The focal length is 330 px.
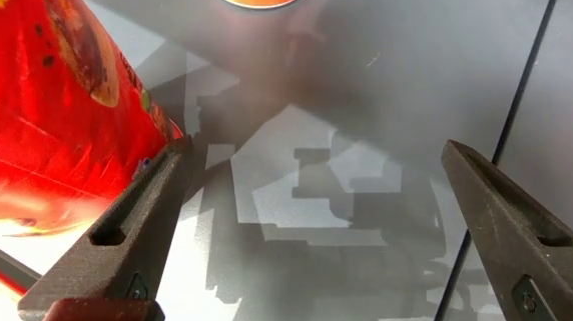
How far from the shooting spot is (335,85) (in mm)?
179

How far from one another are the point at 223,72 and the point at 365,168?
9.2 cm

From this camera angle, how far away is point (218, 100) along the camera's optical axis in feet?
0.581

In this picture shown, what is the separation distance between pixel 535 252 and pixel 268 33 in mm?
160

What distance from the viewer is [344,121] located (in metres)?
0.176

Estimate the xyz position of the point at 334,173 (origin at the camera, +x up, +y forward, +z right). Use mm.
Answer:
(-7, 168, 24)

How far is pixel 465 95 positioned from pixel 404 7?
0.062m

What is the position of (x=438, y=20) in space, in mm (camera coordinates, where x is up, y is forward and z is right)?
(81, 187, 88)

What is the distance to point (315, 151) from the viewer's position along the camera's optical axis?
17.1 cm

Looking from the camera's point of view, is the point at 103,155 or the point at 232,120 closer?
the point at 103,155

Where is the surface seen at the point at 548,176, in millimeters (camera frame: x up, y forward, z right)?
(-9, 170, 140)

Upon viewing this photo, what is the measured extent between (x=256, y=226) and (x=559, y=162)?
165 millimetres

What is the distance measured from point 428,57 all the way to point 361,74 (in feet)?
0.132

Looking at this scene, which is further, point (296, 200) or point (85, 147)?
point (296, 200)

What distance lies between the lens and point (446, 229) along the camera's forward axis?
0.526ft

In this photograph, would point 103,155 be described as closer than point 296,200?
Yes

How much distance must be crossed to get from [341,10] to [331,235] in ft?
0.414

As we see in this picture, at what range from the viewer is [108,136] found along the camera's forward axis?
0.299ft

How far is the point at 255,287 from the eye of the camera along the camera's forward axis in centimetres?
14.9

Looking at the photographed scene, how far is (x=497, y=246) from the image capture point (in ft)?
0.287

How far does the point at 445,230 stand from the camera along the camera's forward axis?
0.160 meters
